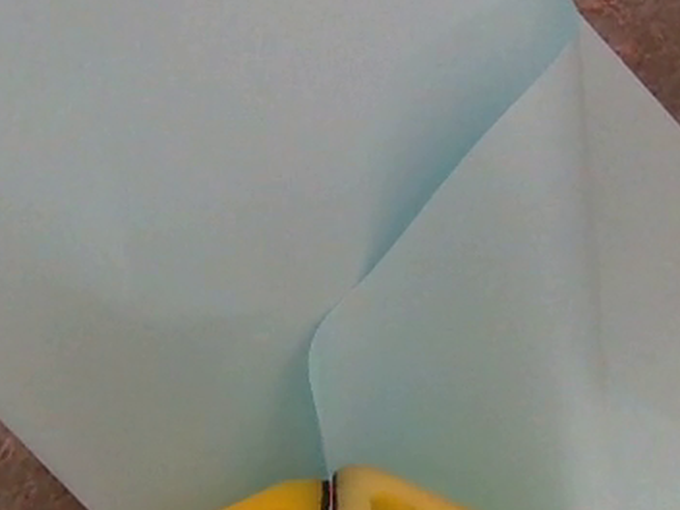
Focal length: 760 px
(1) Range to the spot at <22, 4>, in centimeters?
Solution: Its depth is about 9.4 cm.
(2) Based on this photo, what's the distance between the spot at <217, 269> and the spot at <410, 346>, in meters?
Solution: approx 0.027 m
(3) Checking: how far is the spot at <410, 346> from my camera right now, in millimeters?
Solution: It's 100 mm away.
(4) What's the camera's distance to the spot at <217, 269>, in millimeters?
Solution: 96 mm or so.
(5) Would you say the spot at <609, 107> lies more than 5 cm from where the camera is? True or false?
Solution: True
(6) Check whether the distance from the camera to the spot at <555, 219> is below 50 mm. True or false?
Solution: False
